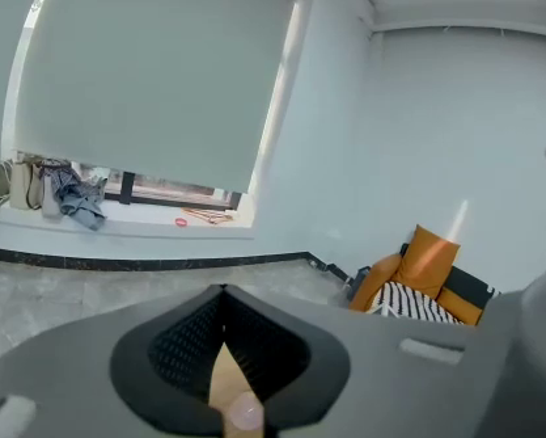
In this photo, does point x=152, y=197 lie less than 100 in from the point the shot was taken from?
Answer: Yes.
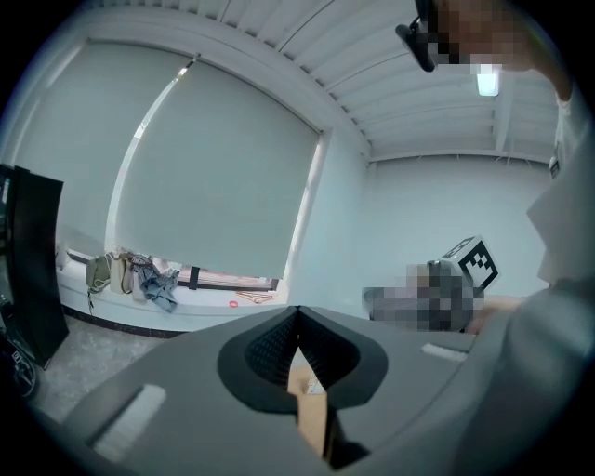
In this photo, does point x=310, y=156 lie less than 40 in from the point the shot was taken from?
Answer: No.
